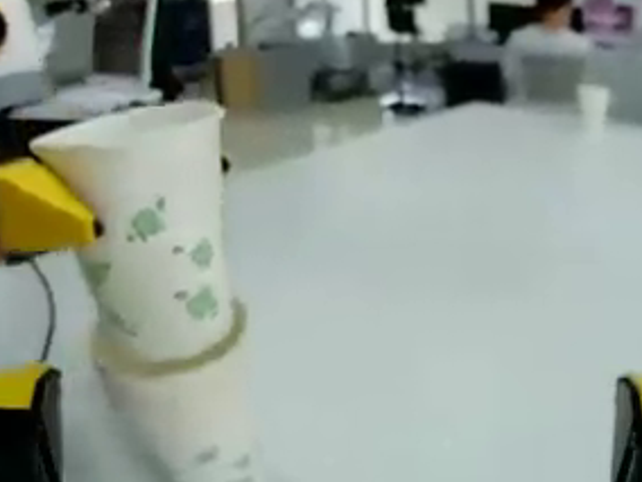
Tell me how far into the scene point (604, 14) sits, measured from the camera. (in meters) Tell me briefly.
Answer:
The distance between the lens and point (604, 14) is 2.379 meters.
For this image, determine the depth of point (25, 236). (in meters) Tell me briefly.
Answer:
The camera is separated from point (25, 236) by 0.138 meters.
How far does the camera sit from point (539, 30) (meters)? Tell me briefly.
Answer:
Point (539, 30) lies at roughly 1.932 meters from the camera.
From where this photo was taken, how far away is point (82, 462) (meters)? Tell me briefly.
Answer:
The distance from the camera to point (82, 462) is 0.248 meters.
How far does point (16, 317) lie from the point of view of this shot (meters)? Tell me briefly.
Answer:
Point (16, 317) sits 0.394 meters from the camera.
